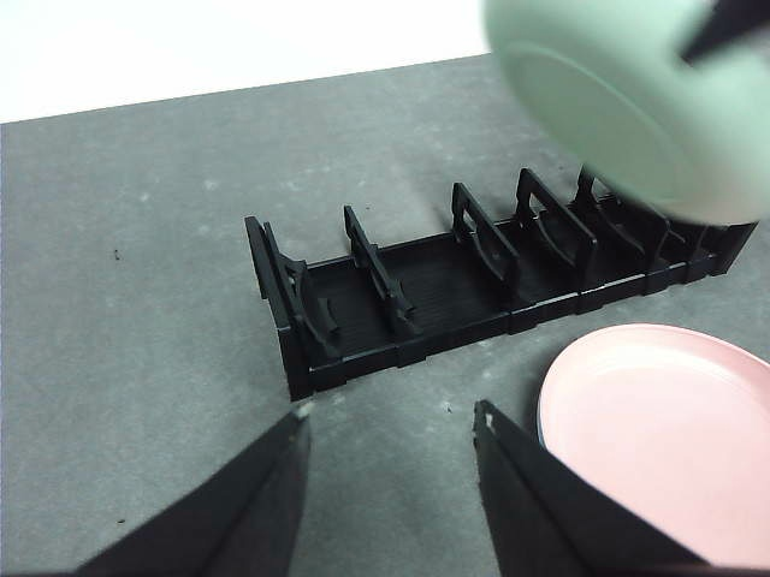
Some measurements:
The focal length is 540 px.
Relative to the hand, does the pink plate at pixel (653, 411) fall on the left or right?

Right.

distance from camera to the pink plate? Roughly is fine.

0.39 m.

In this picture, the rack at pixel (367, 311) is left of the gripper or right?

Left.

Given the gripper's current pointing direction, how far ahead of the fingertips is the rack? Roughly is fine.

0.30 m.

